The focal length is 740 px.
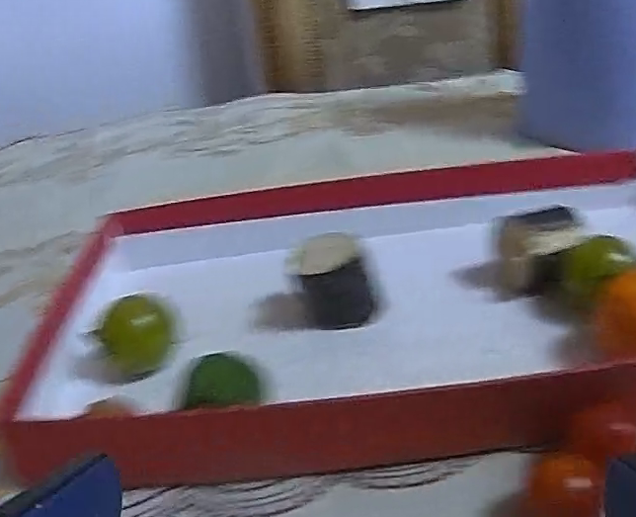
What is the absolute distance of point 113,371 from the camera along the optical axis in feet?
1.011

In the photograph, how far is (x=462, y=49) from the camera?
102.4 cm

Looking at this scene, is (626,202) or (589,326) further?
(626,202)

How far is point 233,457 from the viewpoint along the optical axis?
232 millimetres

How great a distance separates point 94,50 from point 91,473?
0.938 m

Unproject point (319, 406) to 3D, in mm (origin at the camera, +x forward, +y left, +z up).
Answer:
(222, 0, -45)

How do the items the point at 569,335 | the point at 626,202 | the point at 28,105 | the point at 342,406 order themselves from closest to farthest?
the point at 342,406 < the point at 569,335 < the point at 626,202 < the point at 28,105

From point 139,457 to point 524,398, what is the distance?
0.126m

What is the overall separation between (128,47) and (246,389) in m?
0.841

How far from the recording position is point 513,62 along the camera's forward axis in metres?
1.048

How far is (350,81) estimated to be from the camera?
3.267ft

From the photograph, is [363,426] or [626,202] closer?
[363,426]

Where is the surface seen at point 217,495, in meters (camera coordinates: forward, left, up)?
(0.234, 0.034, -0.078)

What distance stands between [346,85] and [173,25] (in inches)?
10.12

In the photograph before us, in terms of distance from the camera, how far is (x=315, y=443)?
0.751 feet

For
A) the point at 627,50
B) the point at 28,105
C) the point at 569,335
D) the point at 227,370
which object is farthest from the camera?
the point at 28,105

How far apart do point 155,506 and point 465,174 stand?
0.242 meters

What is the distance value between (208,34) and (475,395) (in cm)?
88.3

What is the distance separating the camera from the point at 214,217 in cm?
39.2

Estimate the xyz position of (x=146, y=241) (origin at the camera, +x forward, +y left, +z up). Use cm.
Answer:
(39.3, 9.3, 0.9)

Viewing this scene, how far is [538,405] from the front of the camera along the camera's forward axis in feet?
0.733

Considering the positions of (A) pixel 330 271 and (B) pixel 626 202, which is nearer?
(A) pixel 330 271

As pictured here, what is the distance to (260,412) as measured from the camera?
223mm
